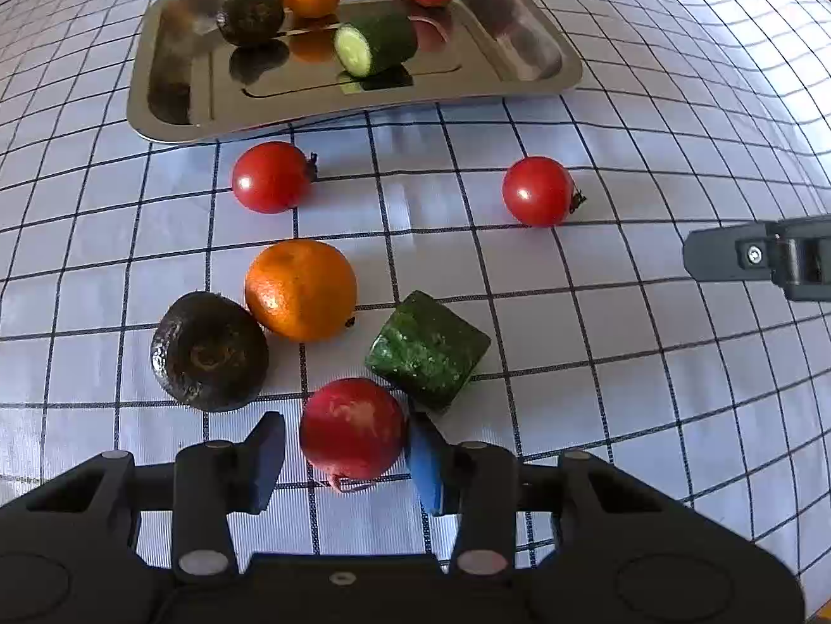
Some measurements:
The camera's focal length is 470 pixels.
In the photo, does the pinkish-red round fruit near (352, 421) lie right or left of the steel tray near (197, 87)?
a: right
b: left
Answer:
a
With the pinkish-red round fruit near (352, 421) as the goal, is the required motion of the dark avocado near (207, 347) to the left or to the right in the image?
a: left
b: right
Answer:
b
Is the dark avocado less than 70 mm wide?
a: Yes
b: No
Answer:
a
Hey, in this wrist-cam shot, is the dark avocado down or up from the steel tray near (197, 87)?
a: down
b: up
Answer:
a
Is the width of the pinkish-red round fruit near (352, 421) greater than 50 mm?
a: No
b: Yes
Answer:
a
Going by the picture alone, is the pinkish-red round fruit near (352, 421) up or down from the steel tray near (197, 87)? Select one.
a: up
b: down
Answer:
b
